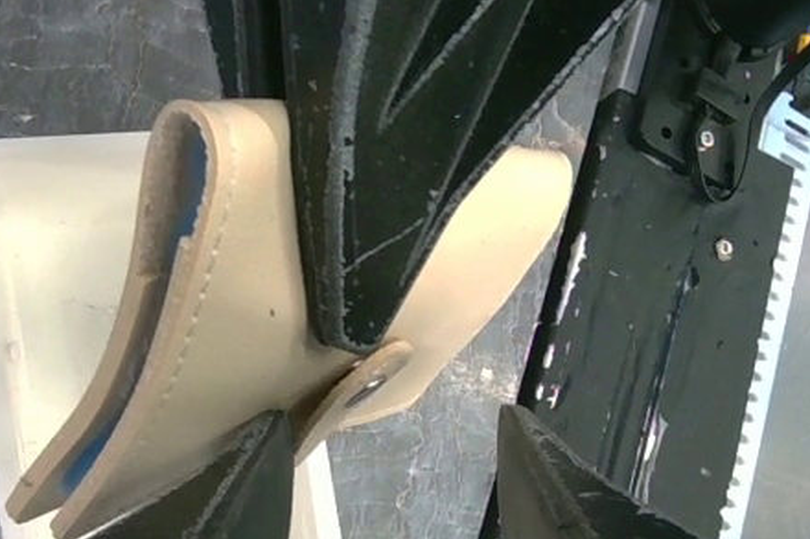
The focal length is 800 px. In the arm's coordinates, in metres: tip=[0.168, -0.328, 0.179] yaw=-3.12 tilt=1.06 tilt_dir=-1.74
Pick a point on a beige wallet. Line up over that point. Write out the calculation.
Beige wallet: at (214, 355)
Going straight down, the gripper lands at: (392, 421)
Error right in the image ≈ -0.036 m
Error up in the image ≈ 0.008 m
Image right, in the arm's axes = (cos(yaw), sin(yaw)) = (cos(-3.12), sin(-3.12)) = (-1.000, -0.022)
Image up, in the arm's axes = (-sin(yaw), cos(yaw)) = (0.022, -1.000)
Move = error right × image right + error up × image up = -0.036 × (-1.000, -0.022) + 0.008 × (0.022, -1.000) = (0.036, -0.007) m
Goal = tip + move = (0.168, -0.328) + (0.036, -0.007) = (0.204, -0.335) m
Length of the move = √(0.036² + (-0.007)²) = 0.037 m
Lined up already (within 0.02 m)? 0.037 ≥ 0.02, so no
